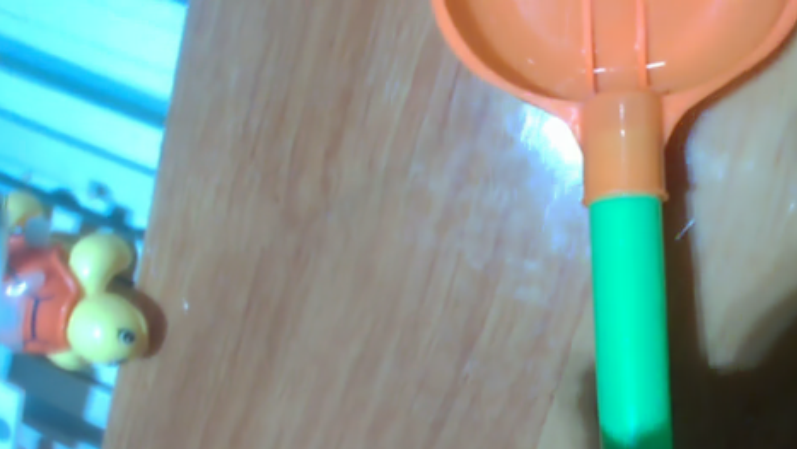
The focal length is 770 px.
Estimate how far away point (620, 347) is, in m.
0.181
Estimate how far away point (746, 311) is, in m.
0.243
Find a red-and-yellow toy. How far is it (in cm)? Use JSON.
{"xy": [77, 323], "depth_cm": 28.0}
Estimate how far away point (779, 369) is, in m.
0.244
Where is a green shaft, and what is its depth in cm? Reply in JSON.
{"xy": [628, 229], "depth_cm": 18.4}
